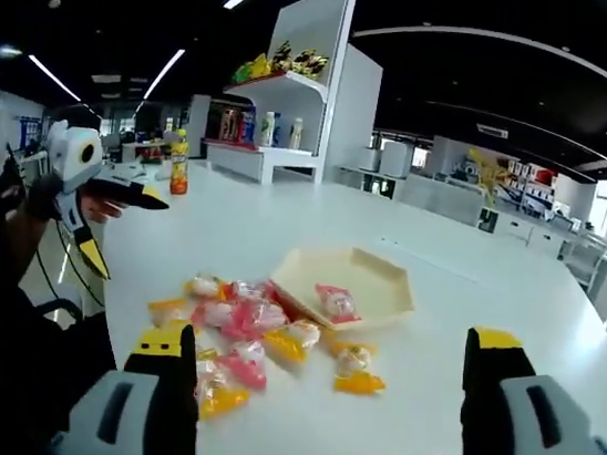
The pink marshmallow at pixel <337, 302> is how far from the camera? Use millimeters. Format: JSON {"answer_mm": 274}
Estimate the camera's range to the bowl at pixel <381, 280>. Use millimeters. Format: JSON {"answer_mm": 368}
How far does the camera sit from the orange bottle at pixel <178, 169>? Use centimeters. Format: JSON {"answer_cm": 68.0}
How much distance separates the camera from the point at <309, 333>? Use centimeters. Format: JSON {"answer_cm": 22.8}
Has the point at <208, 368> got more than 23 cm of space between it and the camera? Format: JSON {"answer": false}
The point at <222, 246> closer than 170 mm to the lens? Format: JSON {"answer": false}
